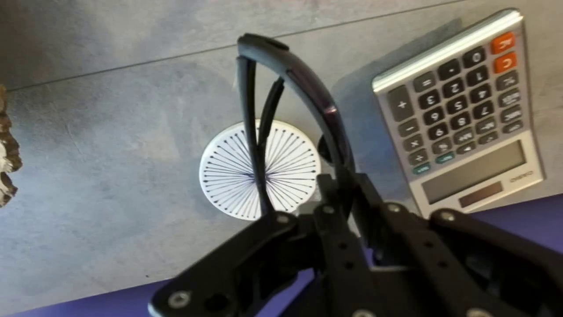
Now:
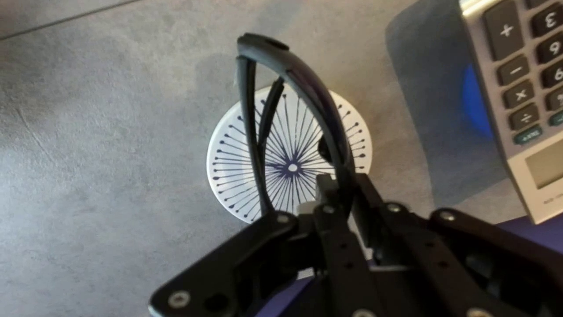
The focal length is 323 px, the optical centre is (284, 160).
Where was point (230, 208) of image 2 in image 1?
[215, 202]
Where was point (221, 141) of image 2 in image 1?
[211, 156]
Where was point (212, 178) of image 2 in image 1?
[202, 180]
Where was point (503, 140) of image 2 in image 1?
[405, 170]
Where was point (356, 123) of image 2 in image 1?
[309, 149]
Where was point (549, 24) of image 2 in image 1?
[430, 102]
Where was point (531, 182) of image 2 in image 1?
[425, 199]
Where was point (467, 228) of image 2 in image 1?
on the gripper
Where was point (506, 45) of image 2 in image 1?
[402, 113]
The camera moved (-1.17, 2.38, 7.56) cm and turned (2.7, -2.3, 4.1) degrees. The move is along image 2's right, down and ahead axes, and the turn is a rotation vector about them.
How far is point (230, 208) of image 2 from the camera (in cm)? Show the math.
In image 1: (215, 202)
Lens distortion: small
With the camera's turn undone = (215, 202) rotated by (-2.7, 2.3, -4.1) degrees = (232, 222)
Parallax in y = 222 - 208 = 14 px
Pixels from centre = 222 - 160 = 62 px
Depth = (focal length · move down - pixels from centre · move ahead) / parallax = (323 · 2.38 - 62 · 7.56) / 14 = (768.74 - 468.72) / 14 = 300.02 / 14 = 21.4 cm
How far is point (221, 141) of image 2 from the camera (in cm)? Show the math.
In image 1: (211, 156)
Lens distortion: small
With the camera's turn undone = (211, 156) rotated by (-2.7, 2.3, -4.1) degrees = (225, 176)
Parallax in y = 176 - 141 = 35 px
Pixels from centre = 176 - 160 = 16 px
Depth = (focal length · move down - pixels from centre · move ahead) / parallax = (323 · 2.38 - 16 · 7.56) / 35 = (768.74 - 120.96) / 35 = 647.78 / 35 = 18.5 cm
